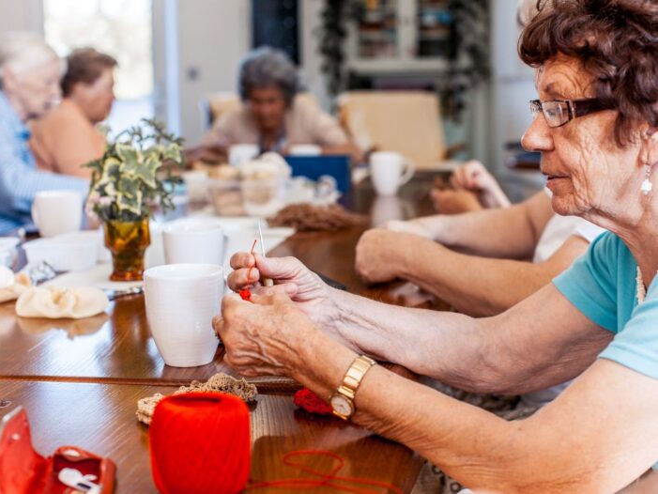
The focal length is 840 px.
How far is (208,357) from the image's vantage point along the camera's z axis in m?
1.08

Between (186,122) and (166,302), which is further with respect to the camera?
(186,122)

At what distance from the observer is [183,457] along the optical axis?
0.72 m

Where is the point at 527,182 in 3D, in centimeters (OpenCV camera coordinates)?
(125, -40, 529)

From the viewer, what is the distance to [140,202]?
4.80ft

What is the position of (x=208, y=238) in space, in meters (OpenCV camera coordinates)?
(-0.20, -0.01, 1.41)

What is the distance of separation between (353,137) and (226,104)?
0.78 meters

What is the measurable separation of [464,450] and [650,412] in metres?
0.18

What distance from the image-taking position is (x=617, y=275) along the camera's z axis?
112 centimetres

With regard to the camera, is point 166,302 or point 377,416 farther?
point 166,302

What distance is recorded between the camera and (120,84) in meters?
6.60

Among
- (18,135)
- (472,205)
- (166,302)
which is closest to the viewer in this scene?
(166,302)

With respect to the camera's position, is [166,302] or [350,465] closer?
[350,465]

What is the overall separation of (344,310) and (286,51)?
6200mm

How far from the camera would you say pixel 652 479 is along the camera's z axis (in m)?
0.96

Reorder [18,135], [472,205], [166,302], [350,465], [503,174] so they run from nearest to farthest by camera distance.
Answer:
[350,465] < [166,302] < [472,205] < [18,135] < [503,174]

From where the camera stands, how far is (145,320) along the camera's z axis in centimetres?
126

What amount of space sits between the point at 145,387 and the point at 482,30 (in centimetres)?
640

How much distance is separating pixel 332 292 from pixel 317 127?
3.18 metres

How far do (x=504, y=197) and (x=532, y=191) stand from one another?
8.70ft

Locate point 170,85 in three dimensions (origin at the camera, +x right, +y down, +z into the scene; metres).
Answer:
(-1.26, -1.28, 6.71)

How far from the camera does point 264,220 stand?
223 cm

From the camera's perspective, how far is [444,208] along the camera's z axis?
2391 millimetres
